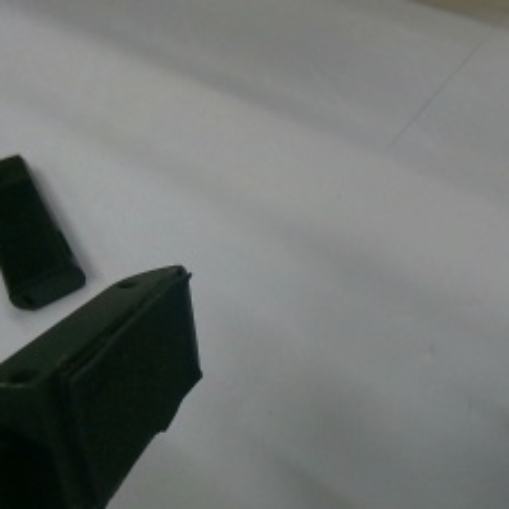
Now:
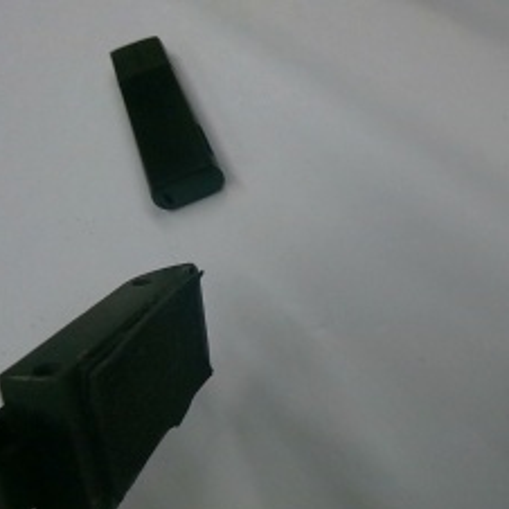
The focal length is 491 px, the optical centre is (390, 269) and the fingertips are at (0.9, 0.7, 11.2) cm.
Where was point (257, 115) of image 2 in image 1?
[119, 216]
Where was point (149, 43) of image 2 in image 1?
[11, 162]
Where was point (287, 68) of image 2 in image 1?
[146, 172]
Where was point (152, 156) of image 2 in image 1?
[10, 262]
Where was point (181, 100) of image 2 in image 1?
[42, 209]
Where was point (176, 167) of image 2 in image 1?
[36, 270]
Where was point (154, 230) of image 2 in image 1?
[14, 331]
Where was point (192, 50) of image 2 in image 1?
[55, 164]
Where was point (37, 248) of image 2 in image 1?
out of view
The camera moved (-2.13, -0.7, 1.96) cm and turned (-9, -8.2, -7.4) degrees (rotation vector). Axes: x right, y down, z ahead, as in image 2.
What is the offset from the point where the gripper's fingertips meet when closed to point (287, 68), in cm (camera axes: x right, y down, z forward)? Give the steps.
Same point in image 1: (146, 172)
Lens distortion: small
Corrected for the turn = (146, 172) rotated by (9, 8.2, 7.4) degrees = (238, 70)
Disparity in x = 238 - 287 = -49 px
Pixels from centre = 238 - 390 = -152 px
Depth = (focal length × move right - pixels from centre × move ahead) / disparity = (491 × (-2.13) - (-152) × 1.96) / (-49) = (-1045.83 - (-297.92)) / (-49) = -747.91 / (-49) = 15.3 cm
Right of the camera = (x - centre x) × depth / focal length = (287 - 390) × 15.3 / 491 = -3.2 cm
Down from the camera = (y - centre y) × depth / focal length = (68 - 269) × 15.3 / 491 = -6.3 cm
Offset = (right, down, depth) - fingertips = (-3.2, -6.3, 15.3) - (0.9, 0.7, 11.2) = (-4.1, -7.0, 4.1) cm
If I closed now, would that point be between the fingertips? no
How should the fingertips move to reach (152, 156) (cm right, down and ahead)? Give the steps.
Same point in image 1: (10, 262)
Lens distortion: small
Corrected for the turn = (10, 262) rotated by (9, 8.2, 7.4) degrees = (114, 147)
Disparity in x = 114 - 152 = -38 px
Pixels from centre = 114 - 390 = -276 px
Depth = (focal length × move right - pixels from centre × move ahead) / disparity = (491 × (-2.13) - (-276) × 1.96) / (-38) = (-1045.83 - (-540.96)) / (-38) = -504.87 / (-38) = 13.3 cm
Right of the camera = (x - centre x) × depth / focal length = (152 - 390) × 13.3 / 491 = -6.4 cm
Down from the camera = (y - centre y) × depth / focal length = (156 - 269) × 13.3 / 491 = -3.1 cm
Offset = (right, down, depth) - fingertips = (-6.4, -3.1, 13.3) - (0.9, 0.7, 11.2) = (-7.3, -3.8, 2.1) cm
If I closed now, would that point be between the fingertips? no
